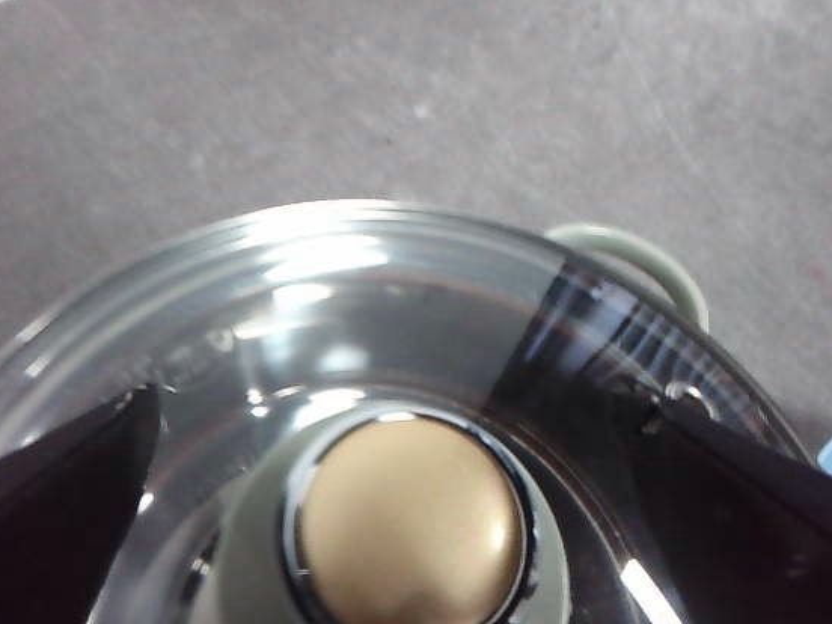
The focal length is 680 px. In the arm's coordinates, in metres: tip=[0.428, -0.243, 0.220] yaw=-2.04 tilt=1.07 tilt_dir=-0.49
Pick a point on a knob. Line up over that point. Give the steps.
Knob: at (409, 522)
Going straight down, the gripper lands at: (390, 443)
Offset right in the picture ≈ 0.003 m
Offset up in the picture ≈ -0.014 m
Picture right, in the arm's axes = (cos(yaw), sin(yaw)) = (cos(-2.04), sin(-2.04)) = (-0.452, -0.892)
Picture up, in the arm's axes = (-sin(yaw), cos(yaw)) = (0.892, -0.452)
Move = offset right · picture right + offset up · picture up = 0.003 · (-0.452, -0.892) + (-0.014) · (0.892, -0.452) = (-0.014, 0.004) m
New position = tip + move = (0.428, -0.243) + (-0.014, 0.004) = (0.414, -0.239) m
Length of the move = √((-0.014)² + 0.004²) = 0.015 m
Lined up before moving (within 0.02 m)? 0.015 < 0.02, so yes
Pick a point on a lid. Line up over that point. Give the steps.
Lid: at (347, 279)
Going straight down, the gripper lands at: (390, 443)
Offset right in the picture ≈ -0.011 m
Offset up in the picture ≈ 0.083 m
Picture right, in the arm's axes = (cos(yaw), sin(yaw)) = (cos(-2.04), sin(-2.04)) = (-0.452, -0.892)
Picture up, in the arm's axes = (-sin(yaw), cos(yaw)) = (0.892, -0.452)
Move = offset right · picture right + offset up · picture up = -0.011 · (-0.452, -0.892) + 0.083 · (0.892, -0.452) = (0.079, -0.028) m
New position = tip + move = (0.428, -0.243) + (0.079, -0.028) = (0.507, -0.271) m
Length of the move = √(0.079² + (-0.028)²) = 0.084 m
Lined up before moving (within 0.02 m)? 0.084 ≥ 0.02, so no
